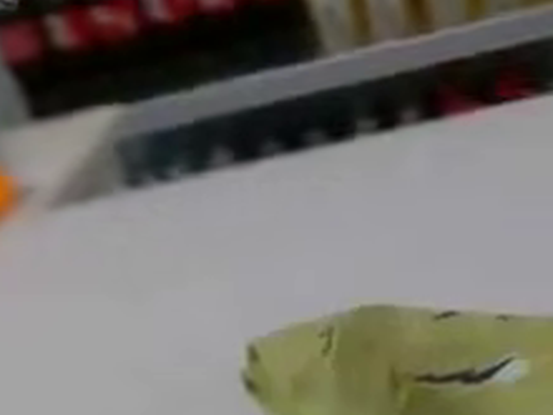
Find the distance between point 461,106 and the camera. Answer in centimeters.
Roughly 116.0 cm

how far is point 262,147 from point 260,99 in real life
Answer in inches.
Roughly 7.7 in

